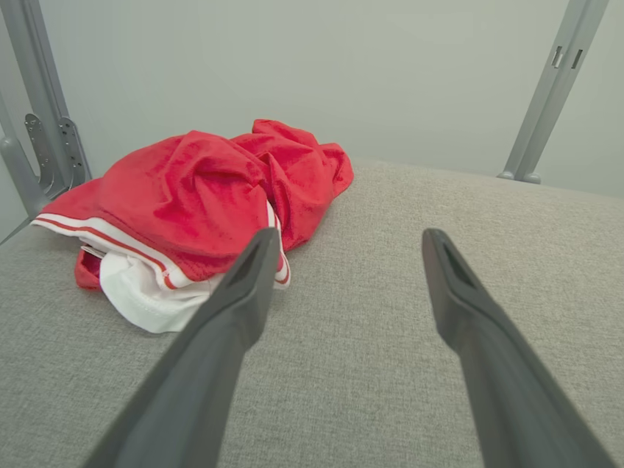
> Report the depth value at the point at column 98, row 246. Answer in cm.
about 24.1 cm
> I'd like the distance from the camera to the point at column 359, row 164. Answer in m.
about 0.412 m
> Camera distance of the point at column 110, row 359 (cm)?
about 20.1 cm
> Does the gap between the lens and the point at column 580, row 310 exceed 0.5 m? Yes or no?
no
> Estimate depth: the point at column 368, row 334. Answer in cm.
about 21.7 cm
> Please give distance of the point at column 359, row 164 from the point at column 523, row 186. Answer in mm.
about 195 mm
